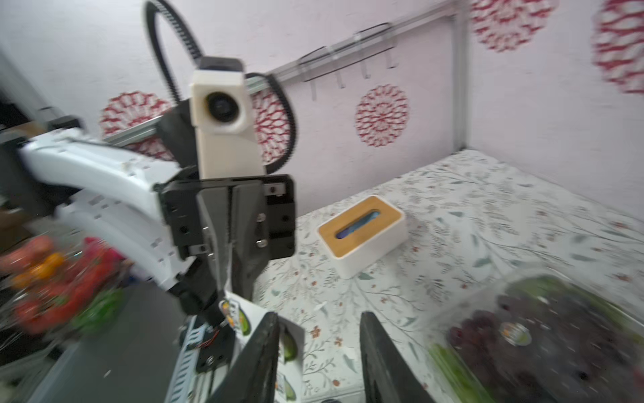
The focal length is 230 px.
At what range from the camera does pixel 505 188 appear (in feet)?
1.726

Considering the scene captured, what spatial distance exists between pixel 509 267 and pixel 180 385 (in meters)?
0.614

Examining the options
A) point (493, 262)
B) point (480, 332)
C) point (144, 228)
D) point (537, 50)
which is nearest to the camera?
point (480, 332)

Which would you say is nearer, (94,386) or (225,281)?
(225,281)

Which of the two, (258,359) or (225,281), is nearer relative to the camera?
(258,359)

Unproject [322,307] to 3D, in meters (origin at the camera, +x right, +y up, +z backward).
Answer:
(0.007, -0.200, -0.440)

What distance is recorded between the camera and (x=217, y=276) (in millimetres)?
114

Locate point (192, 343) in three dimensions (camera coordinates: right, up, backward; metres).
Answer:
(-0.266, -0.284, -0.471)

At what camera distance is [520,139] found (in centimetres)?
56.3

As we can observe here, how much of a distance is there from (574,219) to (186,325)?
813 millimetres

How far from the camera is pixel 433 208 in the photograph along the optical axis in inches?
21.81

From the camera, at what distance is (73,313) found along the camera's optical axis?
21.76 inches

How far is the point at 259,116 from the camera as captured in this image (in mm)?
627

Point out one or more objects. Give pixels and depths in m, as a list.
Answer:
- sheet (237, 314): 0.102 m
- wooden lid (362, 230): 0.485 m
- round sticker (512, 333): 0.243 m

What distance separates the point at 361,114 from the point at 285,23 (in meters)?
0.293

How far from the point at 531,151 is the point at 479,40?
0.295 m

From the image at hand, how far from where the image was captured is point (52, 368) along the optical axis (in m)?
0.543

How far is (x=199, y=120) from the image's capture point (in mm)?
135
